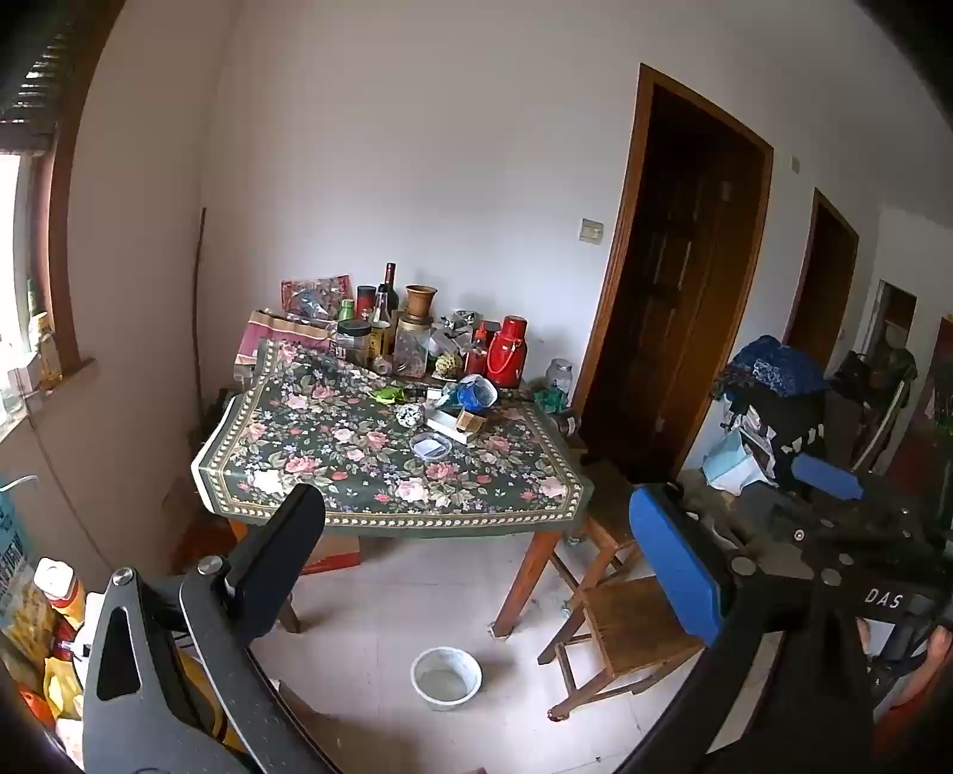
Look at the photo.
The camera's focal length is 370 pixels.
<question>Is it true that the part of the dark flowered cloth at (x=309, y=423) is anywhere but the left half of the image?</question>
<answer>no</answer>
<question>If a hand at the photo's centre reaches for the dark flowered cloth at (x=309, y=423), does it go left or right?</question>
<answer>left</answer>
